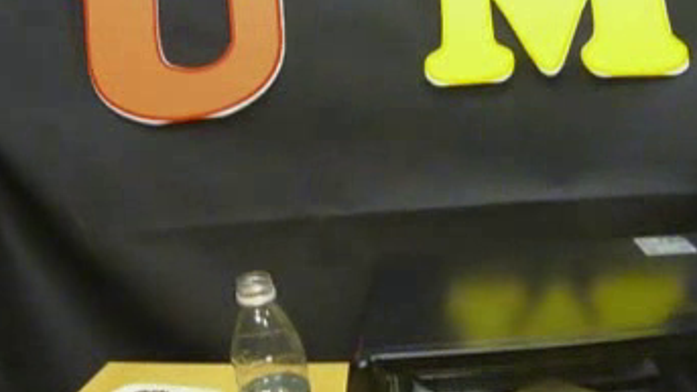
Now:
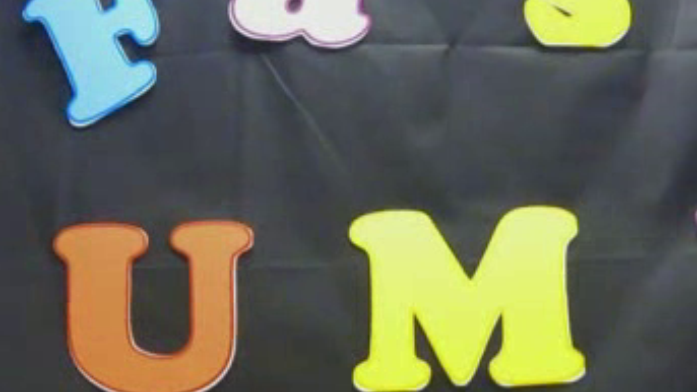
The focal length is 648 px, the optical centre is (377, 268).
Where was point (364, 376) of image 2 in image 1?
[438, 67]
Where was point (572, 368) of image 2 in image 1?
[674, 59]
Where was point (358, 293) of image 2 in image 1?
out of view
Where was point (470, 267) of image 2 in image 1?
out of view
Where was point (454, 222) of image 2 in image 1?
out of view
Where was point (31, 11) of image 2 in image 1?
out of view
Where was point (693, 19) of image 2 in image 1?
out of view
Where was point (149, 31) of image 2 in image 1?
out of view
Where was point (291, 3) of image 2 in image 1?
out of view
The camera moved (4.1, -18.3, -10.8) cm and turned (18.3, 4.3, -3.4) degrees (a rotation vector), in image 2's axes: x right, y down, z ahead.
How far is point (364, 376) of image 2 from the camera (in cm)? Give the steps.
In image 1: (438, 67)
Lens distortion: too large to triangulate
Estimated depth ≈ 89.3 cm
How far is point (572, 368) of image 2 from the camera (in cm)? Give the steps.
In image 1: (674, 59)
Lens distortion: too large to triangulate
Estimated depth ≈ 89.7 cm
